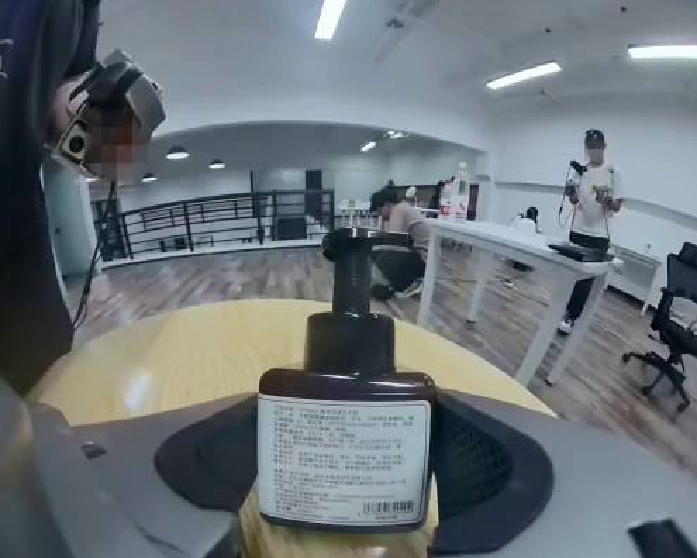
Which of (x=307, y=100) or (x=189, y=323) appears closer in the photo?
(x=189, y=323)

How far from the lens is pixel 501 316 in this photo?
5.911ft

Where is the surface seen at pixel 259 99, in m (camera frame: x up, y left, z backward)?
(3.105, 1.508, -2.884)

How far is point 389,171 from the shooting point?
258.17 inches

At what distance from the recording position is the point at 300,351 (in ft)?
0.839

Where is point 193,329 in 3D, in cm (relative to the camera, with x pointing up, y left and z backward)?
(-7.5, 23.3, -27.4)

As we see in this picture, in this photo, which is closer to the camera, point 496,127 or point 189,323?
point 189,323

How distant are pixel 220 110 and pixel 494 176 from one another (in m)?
6.200

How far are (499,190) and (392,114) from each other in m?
3.286

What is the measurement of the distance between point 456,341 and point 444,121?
4.728m

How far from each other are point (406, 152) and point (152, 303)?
741.0 centimetres

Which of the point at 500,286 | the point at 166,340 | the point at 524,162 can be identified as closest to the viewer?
the point at 166,340

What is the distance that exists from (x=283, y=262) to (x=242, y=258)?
0.846 metres

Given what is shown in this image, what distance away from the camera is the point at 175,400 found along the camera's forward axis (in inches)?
6.55

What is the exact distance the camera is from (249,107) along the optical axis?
113.96 inches

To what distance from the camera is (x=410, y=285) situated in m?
2.177

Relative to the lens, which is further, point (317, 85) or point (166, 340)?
point (317, 85)

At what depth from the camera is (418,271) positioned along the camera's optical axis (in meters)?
2.065

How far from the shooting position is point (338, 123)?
341.2 cm

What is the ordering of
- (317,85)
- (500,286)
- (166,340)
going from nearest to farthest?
1. (166,340)
2. (500,286)
3. (317,85)

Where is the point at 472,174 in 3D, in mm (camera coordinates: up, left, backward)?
(2890, -3406, -5083)

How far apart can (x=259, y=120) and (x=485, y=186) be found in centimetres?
541.3

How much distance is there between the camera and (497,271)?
10.057ft
